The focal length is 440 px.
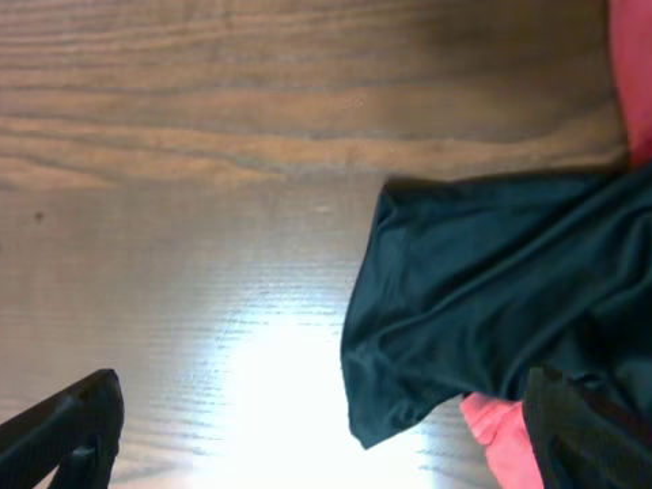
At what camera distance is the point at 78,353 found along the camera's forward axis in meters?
0.28

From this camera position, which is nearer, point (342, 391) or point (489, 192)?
point (489, 192)

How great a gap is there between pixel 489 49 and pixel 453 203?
7.7 cm

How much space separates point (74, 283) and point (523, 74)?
11.02 inches

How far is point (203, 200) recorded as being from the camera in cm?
24.9

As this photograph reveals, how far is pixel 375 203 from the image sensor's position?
0.23 meters

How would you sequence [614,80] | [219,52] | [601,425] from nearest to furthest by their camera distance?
[601,425], [614,80], [219,52]

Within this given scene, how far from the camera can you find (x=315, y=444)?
256 mm

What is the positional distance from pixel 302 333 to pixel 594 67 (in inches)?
7.85

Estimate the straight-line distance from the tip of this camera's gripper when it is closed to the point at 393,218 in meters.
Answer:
0.15

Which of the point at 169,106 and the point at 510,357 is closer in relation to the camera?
the point at 510,357

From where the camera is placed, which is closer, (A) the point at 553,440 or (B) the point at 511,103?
(A) the point at 553,440

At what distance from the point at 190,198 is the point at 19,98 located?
124 mm

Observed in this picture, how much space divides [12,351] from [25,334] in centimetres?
1.6

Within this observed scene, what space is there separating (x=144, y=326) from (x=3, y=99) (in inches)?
6.39

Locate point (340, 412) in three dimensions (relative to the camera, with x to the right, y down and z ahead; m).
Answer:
(0.008, 0.096, 0.252)

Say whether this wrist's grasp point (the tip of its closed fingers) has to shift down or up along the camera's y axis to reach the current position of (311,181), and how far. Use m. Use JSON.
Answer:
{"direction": "up", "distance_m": 0.068}

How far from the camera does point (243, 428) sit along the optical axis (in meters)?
0.26

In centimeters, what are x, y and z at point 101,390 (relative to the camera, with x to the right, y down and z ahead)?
(-4.4, 2.9, 8.6)

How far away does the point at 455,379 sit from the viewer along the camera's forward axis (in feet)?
0.75

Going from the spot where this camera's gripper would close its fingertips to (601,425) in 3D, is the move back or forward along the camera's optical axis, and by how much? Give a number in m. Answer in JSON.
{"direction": "back", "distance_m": 0.024}

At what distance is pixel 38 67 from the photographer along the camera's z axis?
0.26m

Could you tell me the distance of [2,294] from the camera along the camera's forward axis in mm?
280

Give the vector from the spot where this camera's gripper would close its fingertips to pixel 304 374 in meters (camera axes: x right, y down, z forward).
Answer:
(-0.010, 0.040, 0.158)

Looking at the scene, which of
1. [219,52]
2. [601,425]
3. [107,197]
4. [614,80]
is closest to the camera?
[601,425]

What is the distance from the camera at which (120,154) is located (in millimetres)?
254

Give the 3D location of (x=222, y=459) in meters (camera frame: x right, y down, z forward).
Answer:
(-0.063, 0.132, 0.268)
